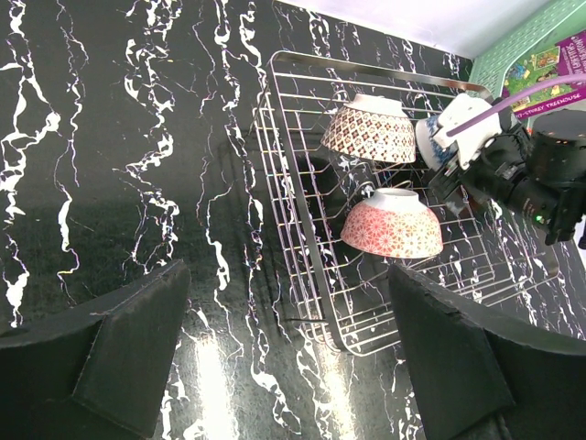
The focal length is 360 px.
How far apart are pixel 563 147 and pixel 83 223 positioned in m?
0.445

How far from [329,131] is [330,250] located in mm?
148

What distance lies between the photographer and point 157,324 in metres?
0.112

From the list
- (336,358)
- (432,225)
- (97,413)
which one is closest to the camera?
(97,413)

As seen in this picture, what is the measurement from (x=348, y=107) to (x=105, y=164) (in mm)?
271

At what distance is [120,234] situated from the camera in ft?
1.129

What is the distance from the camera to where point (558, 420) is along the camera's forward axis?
0.059 m

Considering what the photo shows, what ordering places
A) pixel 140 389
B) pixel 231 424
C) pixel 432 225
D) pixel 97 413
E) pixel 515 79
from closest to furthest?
1. pixel 97 413
2. pixel 140 389
3. pixel 231 424
4. pixel 432 225
5. pixel 515 79

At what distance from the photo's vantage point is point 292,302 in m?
0.413

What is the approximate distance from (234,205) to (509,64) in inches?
24.01

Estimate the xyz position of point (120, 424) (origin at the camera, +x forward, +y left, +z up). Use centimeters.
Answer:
(8.9, 4.4, -5.1)

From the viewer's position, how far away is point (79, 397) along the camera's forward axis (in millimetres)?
72

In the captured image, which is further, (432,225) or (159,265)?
(432,225)

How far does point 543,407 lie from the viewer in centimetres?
6.1

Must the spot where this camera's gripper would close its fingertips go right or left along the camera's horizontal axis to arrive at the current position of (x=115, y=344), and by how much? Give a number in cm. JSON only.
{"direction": "left", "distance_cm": 4.1}

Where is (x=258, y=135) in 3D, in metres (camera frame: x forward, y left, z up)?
(0.456, 0.046, 0.112)

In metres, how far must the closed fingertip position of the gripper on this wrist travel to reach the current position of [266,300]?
0.259

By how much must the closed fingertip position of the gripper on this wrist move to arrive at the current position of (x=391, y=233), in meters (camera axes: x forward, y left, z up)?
(0.222, -0.103, 0.009)

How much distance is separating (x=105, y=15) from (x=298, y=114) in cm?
25.6

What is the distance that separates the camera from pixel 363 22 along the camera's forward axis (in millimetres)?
635

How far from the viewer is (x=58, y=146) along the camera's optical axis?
0.340 m

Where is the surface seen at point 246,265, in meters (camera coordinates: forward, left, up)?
(0.398, 0.053, -0.047)

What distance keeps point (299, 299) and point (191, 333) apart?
0.422 ft

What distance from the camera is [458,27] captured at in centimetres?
70.3

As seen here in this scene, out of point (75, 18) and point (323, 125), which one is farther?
point (323, 125)

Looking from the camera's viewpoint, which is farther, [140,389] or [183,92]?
[183,92]

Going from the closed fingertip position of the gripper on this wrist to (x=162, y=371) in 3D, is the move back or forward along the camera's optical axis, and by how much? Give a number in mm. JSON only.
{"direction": "back", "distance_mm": 32}
